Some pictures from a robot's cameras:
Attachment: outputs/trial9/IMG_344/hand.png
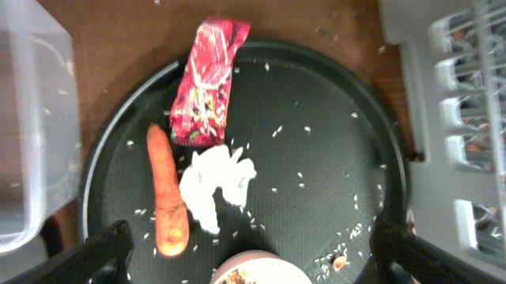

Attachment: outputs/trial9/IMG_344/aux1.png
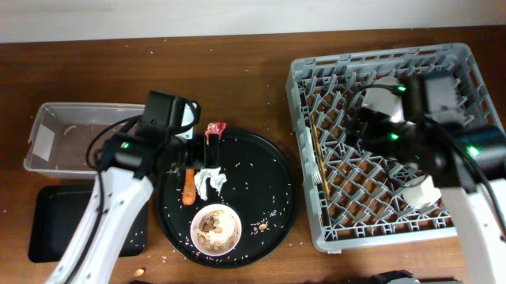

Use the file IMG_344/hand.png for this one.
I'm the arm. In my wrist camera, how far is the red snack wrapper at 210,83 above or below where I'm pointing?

1.2 centimeters up.

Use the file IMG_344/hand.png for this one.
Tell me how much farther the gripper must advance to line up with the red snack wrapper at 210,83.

18.9 centimeters.

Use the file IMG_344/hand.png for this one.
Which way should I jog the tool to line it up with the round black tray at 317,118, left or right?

Right.

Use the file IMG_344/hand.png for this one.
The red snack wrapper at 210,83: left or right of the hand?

Left.

